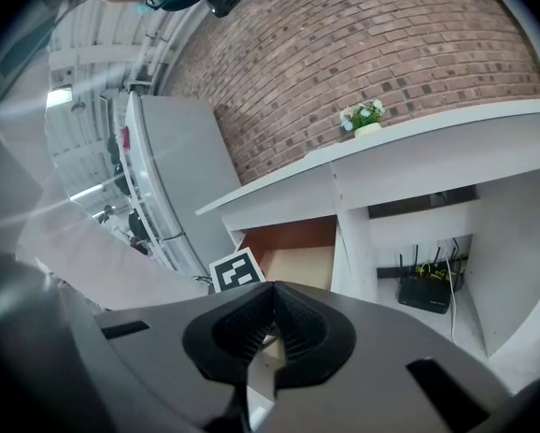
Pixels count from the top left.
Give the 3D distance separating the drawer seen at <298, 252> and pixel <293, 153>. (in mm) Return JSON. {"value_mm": 565}
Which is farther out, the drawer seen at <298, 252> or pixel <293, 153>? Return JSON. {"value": "pixel <293, 153>"}
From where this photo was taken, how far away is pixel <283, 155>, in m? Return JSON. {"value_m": 0.771}
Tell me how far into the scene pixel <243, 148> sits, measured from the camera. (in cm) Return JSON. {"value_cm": 90.3}
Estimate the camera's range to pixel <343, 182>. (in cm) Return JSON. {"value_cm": 17.6}
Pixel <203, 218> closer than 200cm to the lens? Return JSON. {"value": true}
